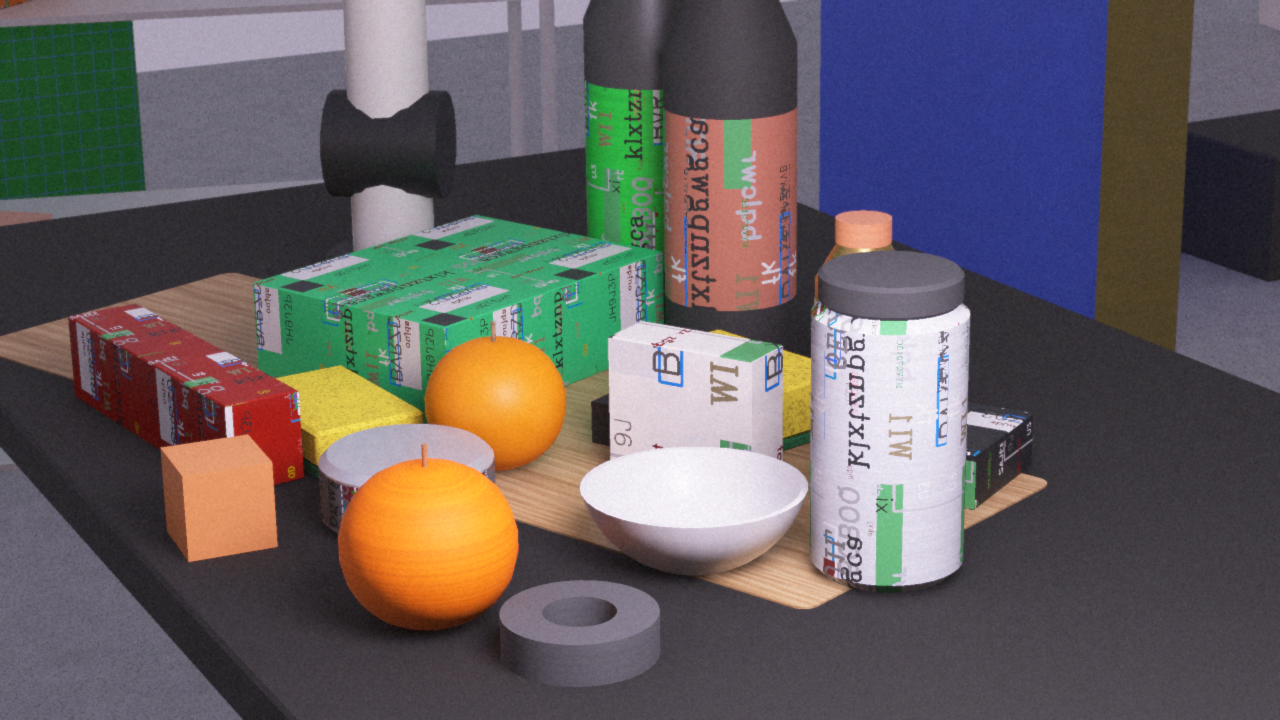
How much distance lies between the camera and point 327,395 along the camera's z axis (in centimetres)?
131.3

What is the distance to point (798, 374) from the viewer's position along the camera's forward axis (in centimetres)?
130.6

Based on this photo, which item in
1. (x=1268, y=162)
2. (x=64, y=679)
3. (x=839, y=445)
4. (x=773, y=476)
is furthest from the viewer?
(x=1268, y=162)

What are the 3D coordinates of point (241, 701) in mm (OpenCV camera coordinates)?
(-171, 146, 1064)

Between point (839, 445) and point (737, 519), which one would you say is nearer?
point (839, 445)

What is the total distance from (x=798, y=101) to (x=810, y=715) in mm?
4475

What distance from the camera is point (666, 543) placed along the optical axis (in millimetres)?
1109

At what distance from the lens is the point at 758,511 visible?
1.179m

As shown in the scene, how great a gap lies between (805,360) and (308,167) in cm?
365.4

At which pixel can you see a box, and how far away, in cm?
[454, 302], 135.6 cm

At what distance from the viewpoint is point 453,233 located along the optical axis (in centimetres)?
149.6

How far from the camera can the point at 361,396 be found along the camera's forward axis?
1.311m

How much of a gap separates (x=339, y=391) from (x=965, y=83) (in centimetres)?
279.3

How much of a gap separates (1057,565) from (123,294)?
27.74 inches

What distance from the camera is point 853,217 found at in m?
1.321

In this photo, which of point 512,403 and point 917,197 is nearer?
point 512,403

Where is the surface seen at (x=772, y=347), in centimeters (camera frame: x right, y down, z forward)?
(6.5, -0.6, 122.0)

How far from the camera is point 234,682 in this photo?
3.508 ft
